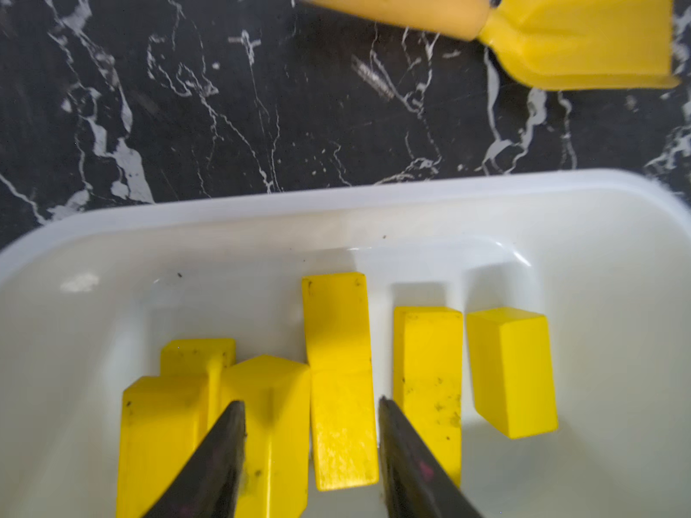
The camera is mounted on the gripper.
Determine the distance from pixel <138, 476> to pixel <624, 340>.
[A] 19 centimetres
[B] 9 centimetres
A
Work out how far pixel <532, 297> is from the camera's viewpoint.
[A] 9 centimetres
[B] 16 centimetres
B
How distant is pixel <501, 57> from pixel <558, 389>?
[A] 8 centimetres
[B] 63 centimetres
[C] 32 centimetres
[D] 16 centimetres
D
